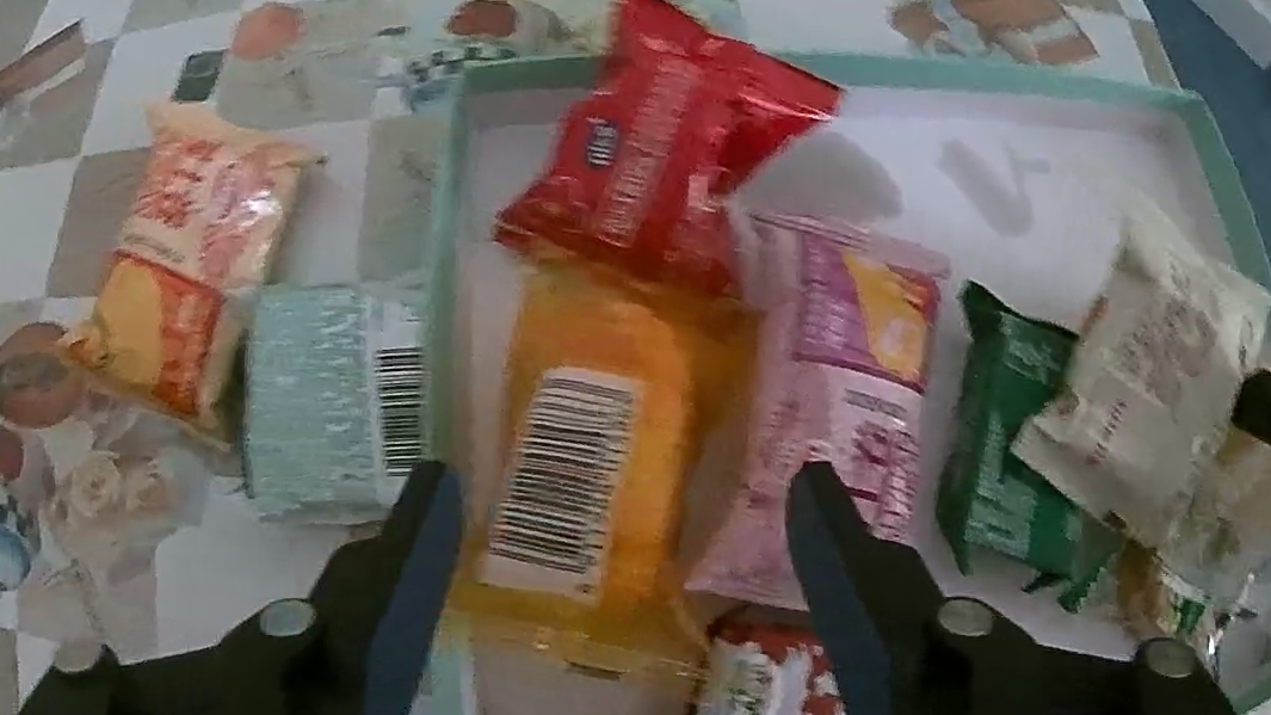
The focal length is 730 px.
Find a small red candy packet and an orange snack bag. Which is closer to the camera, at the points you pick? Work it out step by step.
Small red candy packet: at (684, 113), depth ≈ 18.2 cm
Orange snack bag: at (618, 388), depth ≈ 16.1 cm
Comparison: 16.1 < 18.2
Closer: orange snack bag
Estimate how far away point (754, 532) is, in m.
0.159
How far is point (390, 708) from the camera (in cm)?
7.0
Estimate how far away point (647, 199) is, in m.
0.189
